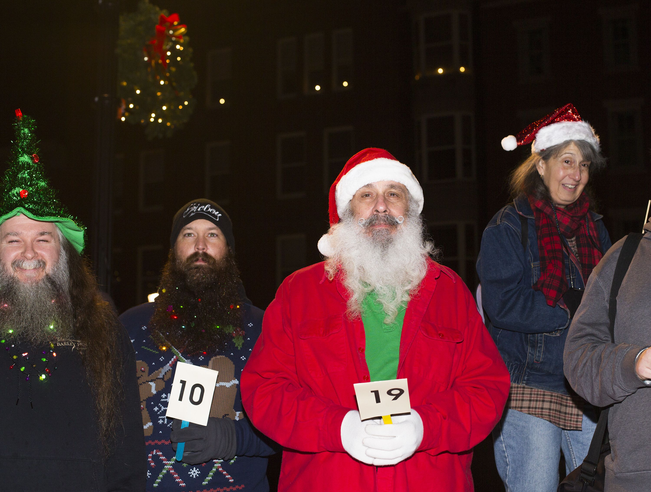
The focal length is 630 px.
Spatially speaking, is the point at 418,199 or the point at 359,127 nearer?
the point at 418,199

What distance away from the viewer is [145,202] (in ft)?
67.9

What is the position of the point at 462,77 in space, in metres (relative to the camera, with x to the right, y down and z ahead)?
(3.83, -4.69, 17.62)

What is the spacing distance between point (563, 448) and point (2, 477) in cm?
259

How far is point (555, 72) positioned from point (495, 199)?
12.5 ft

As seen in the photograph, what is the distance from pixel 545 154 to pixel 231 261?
2.04 m

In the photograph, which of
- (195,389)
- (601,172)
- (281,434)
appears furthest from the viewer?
(601,172)

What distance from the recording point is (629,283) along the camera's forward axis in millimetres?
2439

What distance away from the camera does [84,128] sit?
310 inches

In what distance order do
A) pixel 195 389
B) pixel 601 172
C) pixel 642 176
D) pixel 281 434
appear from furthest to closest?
pixel 642 176, pixel 601 172, pixel 195 389, pixel 281 434

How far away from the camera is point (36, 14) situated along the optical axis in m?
6.92

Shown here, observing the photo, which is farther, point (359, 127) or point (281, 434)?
point (359, 127)

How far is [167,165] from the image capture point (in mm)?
20250

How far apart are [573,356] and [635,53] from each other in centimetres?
1658

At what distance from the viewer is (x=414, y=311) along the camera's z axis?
106 inches

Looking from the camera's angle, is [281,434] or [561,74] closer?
[281,434]

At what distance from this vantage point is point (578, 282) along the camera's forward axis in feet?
10.8

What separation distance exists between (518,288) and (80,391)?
213 cm

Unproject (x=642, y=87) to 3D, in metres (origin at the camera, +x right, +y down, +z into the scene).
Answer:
(8.19, -4.09, 16.31)

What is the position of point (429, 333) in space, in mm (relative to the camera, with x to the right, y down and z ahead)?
(436, 364, 2637)

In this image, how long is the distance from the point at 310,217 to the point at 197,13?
801 cm

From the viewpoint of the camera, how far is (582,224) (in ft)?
11.5

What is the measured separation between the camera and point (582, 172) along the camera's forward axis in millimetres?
3574
